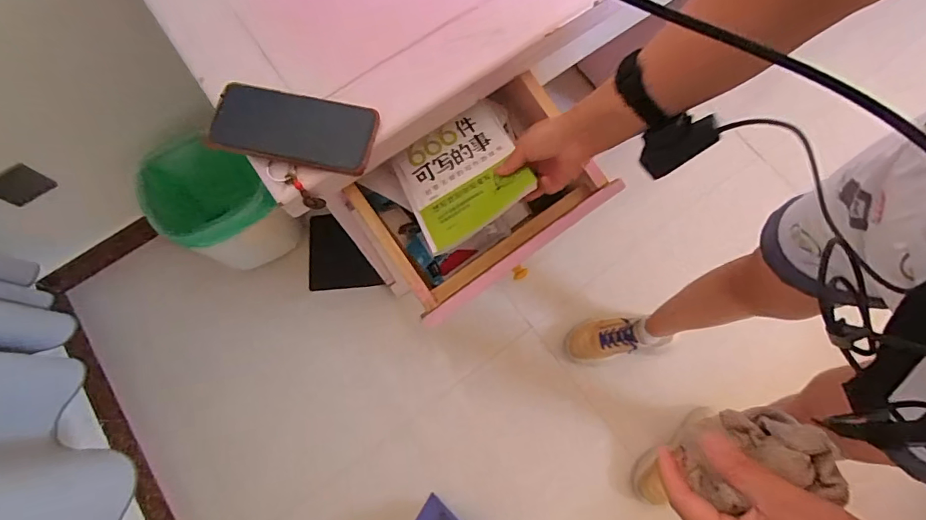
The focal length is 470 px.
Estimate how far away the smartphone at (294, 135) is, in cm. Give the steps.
Opposite edges: (214, 114), (373, 143)
Real size parallel to the image plane ≈ 16.5 cm
Size in the image = √((373 - 214)² + (143 - 114)²) = 162 px
Depth = focal length × real size / size in the image = 470 × 16.5 / 162 = 47.9 cm
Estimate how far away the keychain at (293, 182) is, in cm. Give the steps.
Opposite edges: (267, 162), (324, 207)
Real size parallel to the image plane ≈ 7.5 cm
Size in the image = √((324 - 267)² + (207 - 162)²) = 73 px
Depth = focal length × real size / size in the image = 470 × 7.5 / 73 = 48.3 cm
